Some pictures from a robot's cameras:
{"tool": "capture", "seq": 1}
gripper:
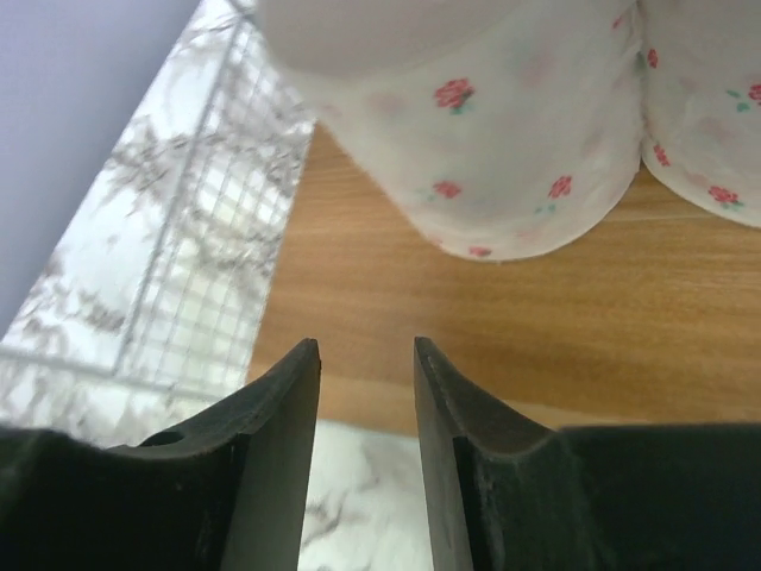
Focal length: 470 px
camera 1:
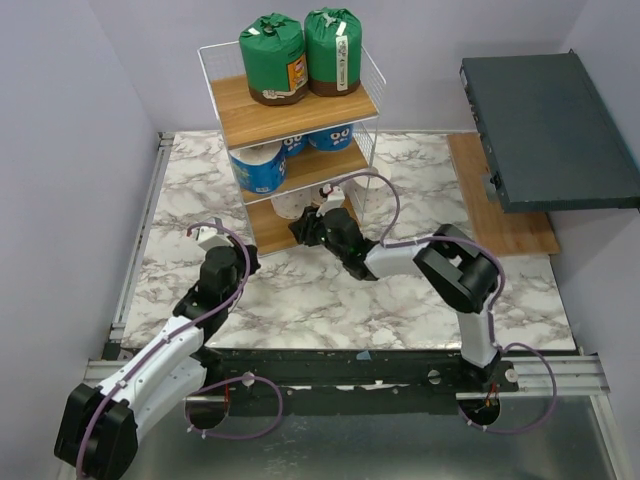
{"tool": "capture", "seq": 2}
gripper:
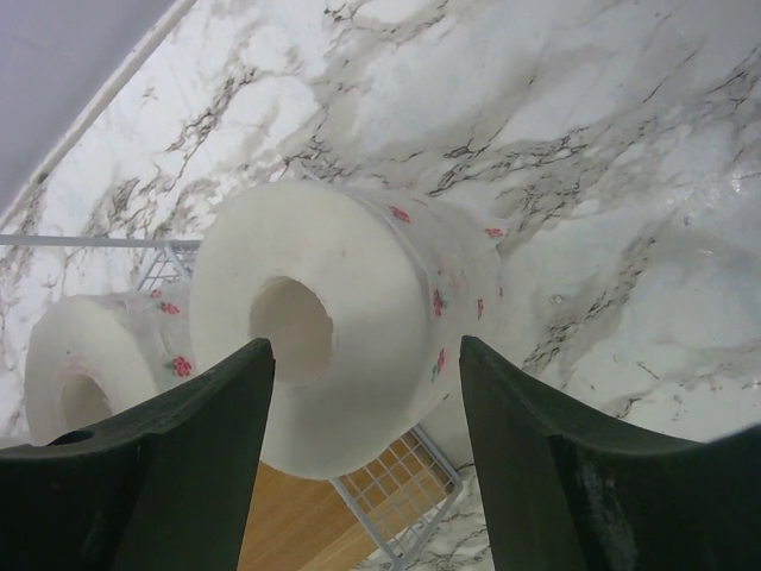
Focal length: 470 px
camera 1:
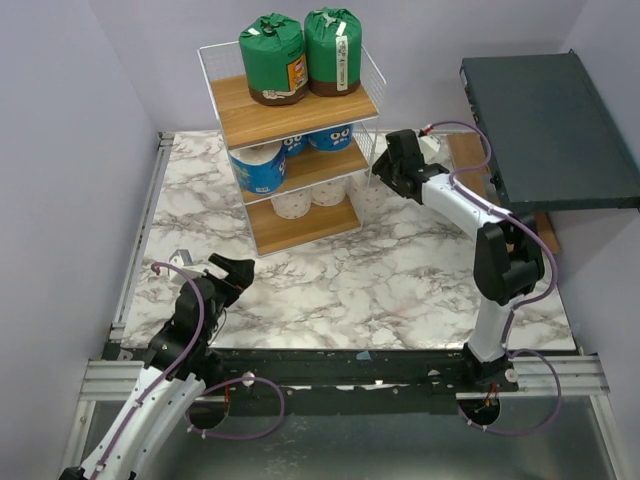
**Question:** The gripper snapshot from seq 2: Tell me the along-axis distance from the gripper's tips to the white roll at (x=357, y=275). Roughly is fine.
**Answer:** 0.02m

